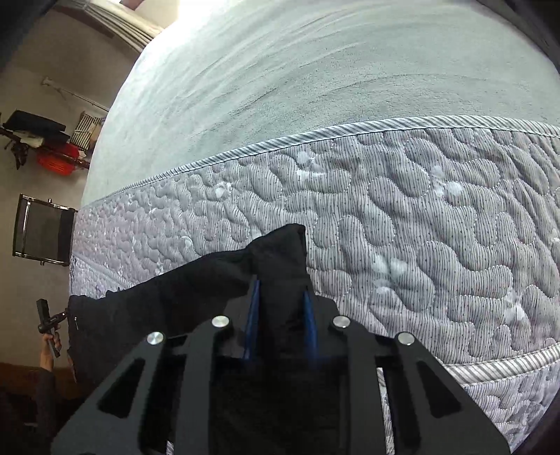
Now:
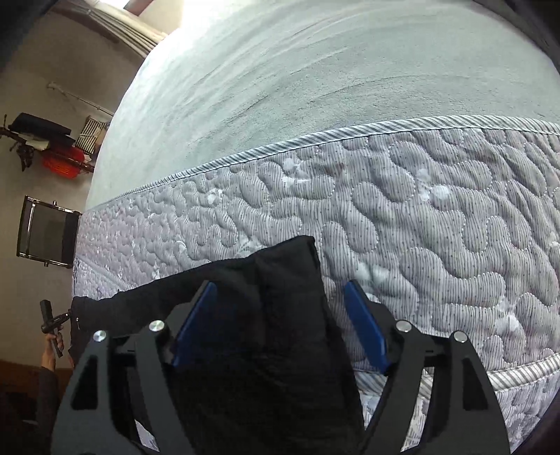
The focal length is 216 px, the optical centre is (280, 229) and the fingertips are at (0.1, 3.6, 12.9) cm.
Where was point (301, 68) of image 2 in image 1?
[310, 61]
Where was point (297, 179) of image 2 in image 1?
[312, 172]
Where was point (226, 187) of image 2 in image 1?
[235, 180]
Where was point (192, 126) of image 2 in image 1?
[194, 118]
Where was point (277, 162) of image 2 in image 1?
[290, 155]
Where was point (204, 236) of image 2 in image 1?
[212, 231]
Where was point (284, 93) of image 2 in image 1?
[294, 86]
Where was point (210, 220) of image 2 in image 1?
[219, 214]
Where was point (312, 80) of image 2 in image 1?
[322, 74]
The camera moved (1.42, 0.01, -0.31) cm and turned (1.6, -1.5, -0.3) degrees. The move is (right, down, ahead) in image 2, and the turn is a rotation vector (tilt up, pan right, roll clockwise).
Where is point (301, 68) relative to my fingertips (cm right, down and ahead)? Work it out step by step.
Match in image 1: (310, 61)
Lens distortion: too large to triangulate
Depth by eye ≈ 17.4 cm
Right of the camera ≈ 2.2 cm
Down from the camera ≈ -16.5 cm
Offset = (right, down, depth) - fingertips = (2.2, -16.5, 17.4) - (0.1, 3.6, 12.9) = (2.1, -20.1, 4.5) cm
Between the fingers? no
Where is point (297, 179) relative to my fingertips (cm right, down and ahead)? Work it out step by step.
Match in image 1: (312, 172)
Lens distortion: small
Corrected for the turn = (312, 172) rotated by (-1.6, 1.5, 0.3) degrees = (318, 178)
Disparity in x = 318 - 297 = 21 px
Pixels from centre = 318 - 280 = 38 px
Depth = (focal length * move right - pixels from centre * move ahead) / disparity = (216 * 1.42 - 38 * (-0.31)) / 21 = (306.72 - (-11.78)) / 21 = 318.5 / 21 = 15.2 cm
Right of the camera = (x - centre x) * depth / focal length = (297 - 280) * 15.2 / 216 = 1.2 cm
Down from the camera = (y - centre y) * depth / focal length = (179 - 229) * 15.2 / 216 = -3.5 cm
Offset = (right, down, depth) - fingertips = (1.2, -3.5, 15.2) - (0.1, 3.6, 12.9) = (1.1, -7.1, 2.3) cm
Between the fingers? no
